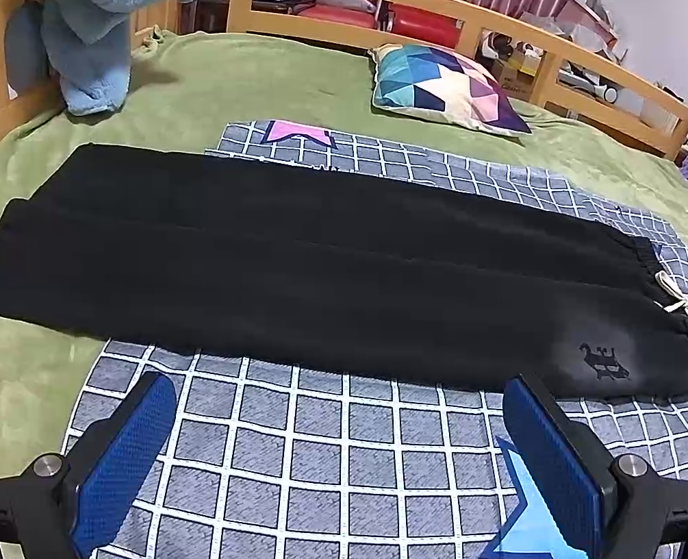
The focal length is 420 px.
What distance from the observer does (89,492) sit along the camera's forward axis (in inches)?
2.52

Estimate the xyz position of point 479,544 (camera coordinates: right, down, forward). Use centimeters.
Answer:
(10.2, 20.0, 26.0)

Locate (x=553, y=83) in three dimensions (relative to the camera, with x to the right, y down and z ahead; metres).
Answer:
(0.656, -0.600, 1.094)

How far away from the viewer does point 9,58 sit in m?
0.46

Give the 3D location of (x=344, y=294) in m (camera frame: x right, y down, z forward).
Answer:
(0.001, 0.015, 0.405)

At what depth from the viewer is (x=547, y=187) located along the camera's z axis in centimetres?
71.2

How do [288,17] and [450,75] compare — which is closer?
[450,75]

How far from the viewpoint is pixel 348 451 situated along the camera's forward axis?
0.30m

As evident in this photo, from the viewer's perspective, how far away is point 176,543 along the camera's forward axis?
223mm

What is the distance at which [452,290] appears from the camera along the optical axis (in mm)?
437

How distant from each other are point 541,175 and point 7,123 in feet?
3.15

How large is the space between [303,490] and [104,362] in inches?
7.46

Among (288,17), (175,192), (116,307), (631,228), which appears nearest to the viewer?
(116,307)

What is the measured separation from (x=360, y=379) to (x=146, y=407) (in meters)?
0.27

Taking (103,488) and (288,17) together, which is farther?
(288,17)

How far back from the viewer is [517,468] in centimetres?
31.2

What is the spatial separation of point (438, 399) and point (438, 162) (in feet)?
1.51

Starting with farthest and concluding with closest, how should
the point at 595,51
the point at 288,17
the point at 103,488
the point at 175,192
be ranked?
the point at 595,51, the point at 288,17, the point at 175,192, the point at 103,488

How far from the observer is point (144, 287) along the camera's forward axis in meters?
0.36

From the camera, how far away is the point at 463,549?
25.6 centimetres

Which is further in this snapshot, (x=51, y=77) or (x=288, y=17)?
(x=288, y=17)

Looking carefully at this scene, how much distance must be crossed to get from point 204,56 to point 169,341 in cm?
83.8

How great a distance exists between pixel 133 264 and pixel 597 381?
493 mm
